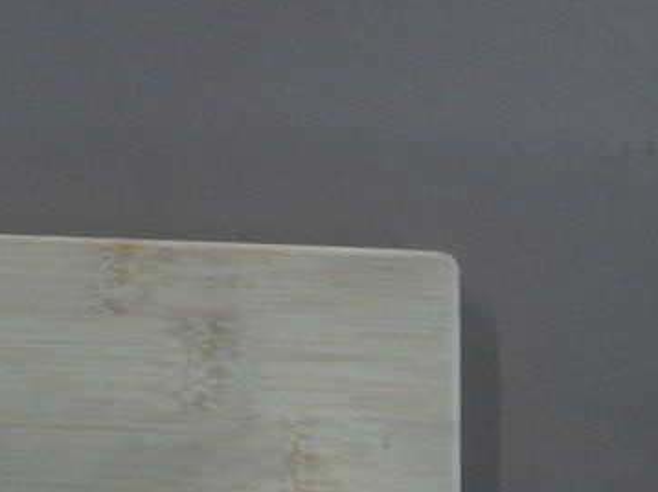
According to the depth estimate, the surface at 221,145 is 19 cm from the camera.
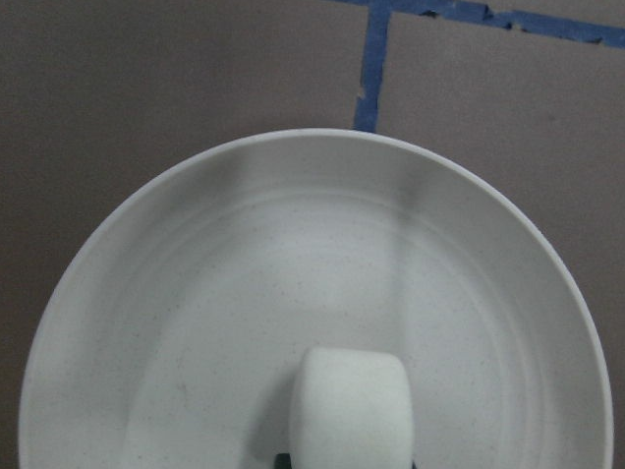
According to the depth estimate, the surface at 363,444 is 13 cm from the camera.
